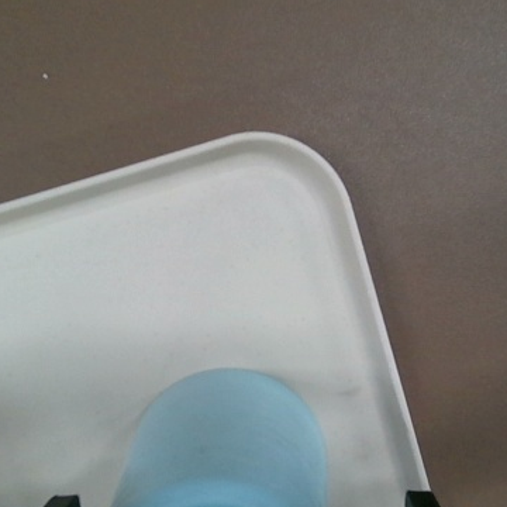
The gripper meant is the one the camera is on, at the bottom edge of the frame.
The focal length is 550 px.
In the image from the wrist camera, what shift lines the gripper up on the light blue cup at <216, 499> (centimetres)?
0.4 cm to the left, 1.9 cm up.
